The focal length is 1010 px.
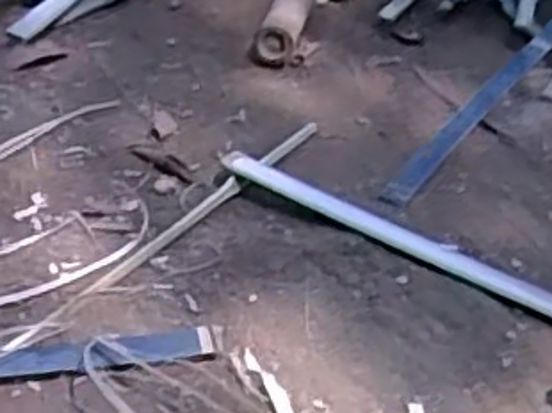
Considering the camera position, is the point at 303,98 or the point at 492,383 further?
the point at 303,98

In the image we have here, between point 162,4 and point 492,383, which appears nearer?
point 492,383

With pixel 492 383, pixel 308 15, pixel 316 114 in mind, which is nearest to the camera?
pixel 492 383

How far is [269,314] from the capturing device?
3.303ft

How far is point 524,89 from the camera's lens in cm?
153.7

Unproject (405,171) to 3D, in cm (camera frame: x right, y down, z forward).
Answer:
(16.2, -4.3, 129.6)

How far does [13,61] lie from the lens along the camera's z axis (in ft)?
4.691

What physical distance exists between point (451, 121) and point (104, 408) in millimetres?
727

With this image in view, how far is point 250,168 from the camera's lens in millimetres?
1226

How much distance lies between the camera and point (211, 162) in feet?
4.122

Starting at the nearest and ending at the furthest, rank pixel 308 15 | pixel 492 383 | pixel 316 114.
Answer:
pixel 492 383 < pixel 316 114 < pixel 308 15

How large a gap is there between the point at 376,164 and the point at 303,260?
262mm

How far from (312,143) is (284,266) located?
0.309 metres

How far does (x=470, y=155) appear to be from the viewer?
1355 millimetres

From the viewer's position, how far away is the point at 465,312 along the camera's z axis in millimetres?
1052

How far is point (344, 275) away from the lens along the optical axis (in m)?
1.070

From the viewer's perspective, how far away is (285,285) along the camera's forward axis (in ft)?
3.431

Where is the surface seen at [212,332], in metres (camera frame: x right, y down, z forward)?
(-0.061, 0.121, 0.959)

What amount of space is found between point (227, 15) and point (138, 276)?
0.748 m

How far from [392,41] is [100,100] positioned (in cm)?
54.6

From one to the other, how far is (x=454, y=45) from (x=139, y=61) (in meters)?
0.524

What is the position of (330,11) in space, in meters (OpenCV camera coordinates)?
(0.089, -0.326, 1.728)
